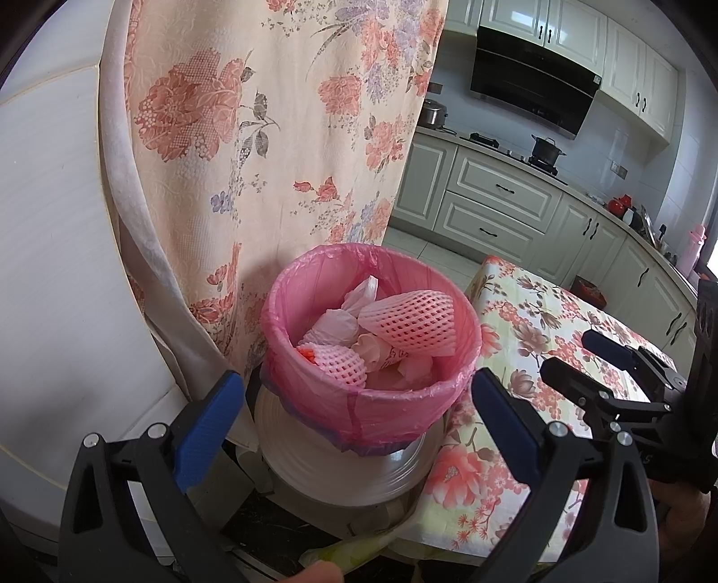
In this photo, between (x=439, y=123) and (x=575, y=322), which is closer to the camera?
(x=575, y=322)

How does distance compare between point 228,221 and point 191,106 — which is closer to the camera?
point 191,106

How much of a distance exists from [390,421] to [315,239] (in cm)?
32.4

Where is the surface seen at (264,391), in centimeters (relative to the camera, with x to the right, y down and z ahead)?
(-14.8, 15.3, 40.3)

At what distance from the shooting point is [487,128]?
1720mm

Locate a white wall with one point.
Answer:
[50,224]

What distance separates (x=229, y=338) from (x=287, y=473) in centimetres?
21.2

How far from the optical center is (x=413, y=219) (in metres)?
1.917

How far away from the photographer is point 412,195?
181.8 centimetres

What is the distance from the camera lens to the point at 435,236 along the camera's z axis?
6.257 ft

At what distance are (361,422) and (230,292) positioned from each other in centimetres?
18.2

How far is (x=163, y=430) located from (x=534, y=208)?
193.1 centimetres

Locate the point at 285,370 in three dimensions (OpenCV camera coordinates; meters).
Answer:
(-0.067, 0.071, 0.247)

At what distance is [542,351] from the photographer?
387 mm

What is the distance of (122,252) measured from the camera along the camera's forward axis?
15.9 centimetres

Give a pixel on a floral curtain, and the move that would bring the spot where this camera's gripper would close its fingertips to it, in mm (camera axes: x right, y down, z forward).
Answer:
(269, 133), offset (-100, -217, 132)

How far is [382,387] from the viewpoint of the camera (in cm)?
36.7

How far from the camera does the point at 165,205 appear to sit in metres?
0.179

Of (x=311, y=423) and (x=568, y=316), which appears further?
(x=568, y=316)

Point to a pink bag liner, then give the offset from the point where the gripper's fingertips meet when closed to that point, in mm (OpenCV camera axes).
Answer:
(373, 403), offset (13, 53, 81)
